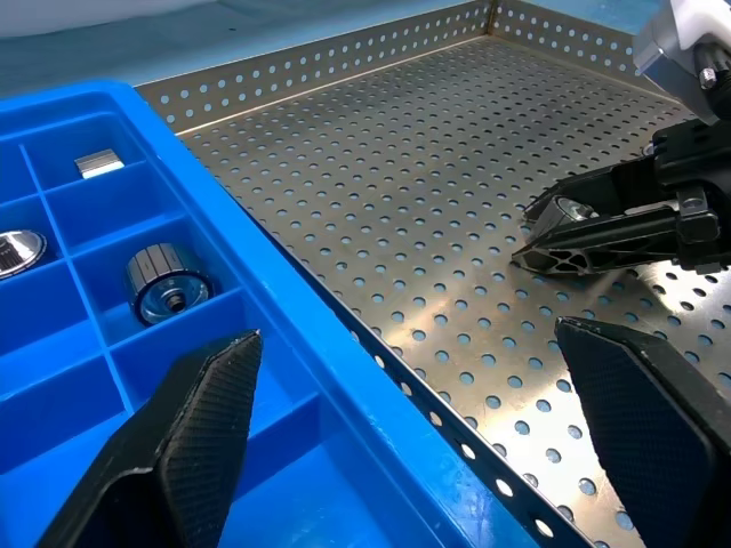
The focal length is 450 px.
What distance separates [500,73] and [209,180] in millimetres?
346

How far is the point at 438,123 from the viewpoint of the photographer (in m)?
0.357

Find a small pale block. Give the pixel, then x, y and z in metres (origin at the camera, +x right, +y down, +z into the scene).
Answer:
[98, 162], at (-0.138, -0.062, 0.232)

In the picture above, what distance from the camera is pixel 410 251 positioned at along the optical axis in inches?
10.13

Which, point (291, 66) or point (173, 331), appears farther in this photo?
point (291, 66)

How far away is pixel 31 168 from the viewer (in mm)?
223

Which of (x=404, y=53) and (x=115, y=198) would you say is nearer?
(x=115, y=198)

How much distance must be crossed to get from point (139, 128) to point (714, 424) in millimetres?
246

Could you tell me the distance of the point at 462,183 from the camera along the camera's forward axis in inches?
11.95

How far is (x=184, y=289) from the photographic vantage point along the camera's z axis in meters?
0.190

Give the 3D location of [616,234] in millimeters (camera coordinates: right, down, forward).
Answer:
(121, -22, 211)

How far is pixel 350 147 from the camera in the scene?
0.330 m

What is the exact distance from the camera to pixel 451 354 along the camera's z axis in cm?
21.0

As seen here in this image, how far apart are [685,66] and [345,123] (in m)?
0.233

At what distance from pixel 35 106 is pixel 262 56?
0.182 m

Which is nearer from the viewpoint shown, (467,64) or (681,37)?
(681,37)

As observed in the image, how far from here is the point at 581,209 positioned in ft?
0.818

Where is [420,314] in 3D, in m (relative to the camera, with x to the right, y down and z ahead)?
(0.029, 0.018, 0.226)
